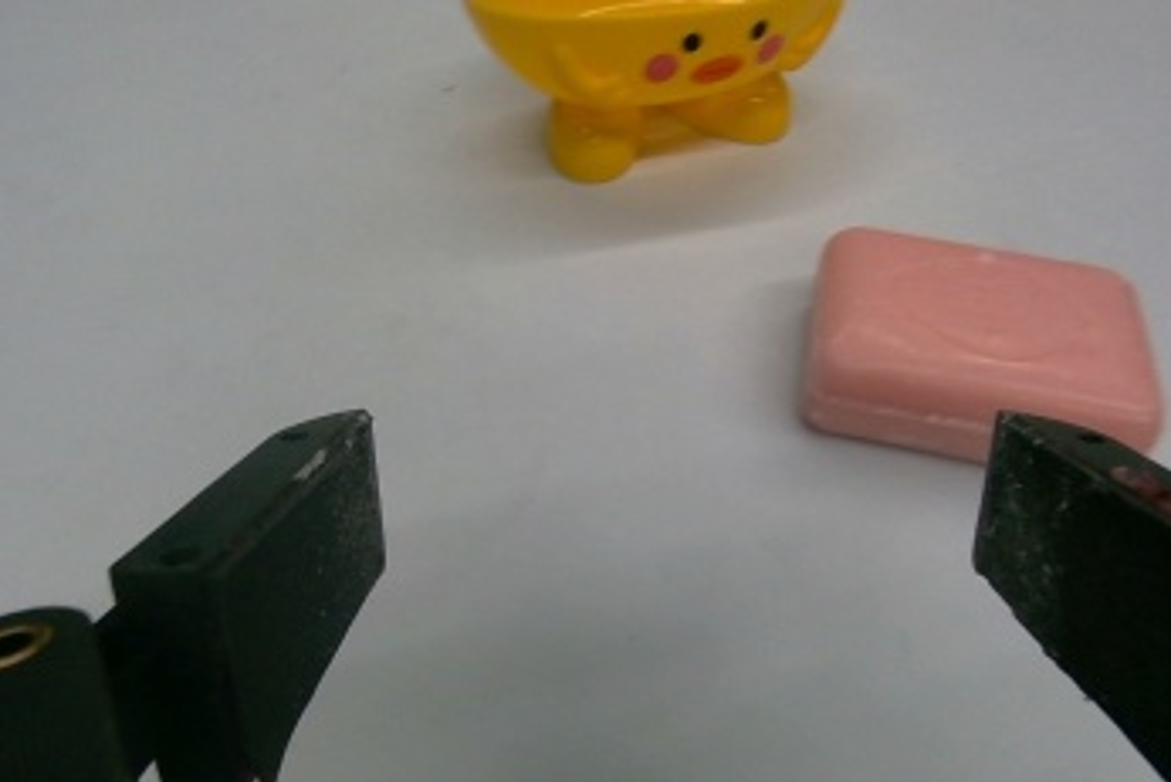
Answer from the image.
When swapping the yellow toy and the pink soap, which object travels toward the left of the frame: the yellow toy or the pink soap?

The pink soap.

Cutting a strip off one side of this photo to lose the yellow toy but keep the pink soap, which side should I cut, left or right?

Left.

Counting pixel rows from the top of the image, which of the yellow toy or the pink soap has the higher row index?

The pink soap.

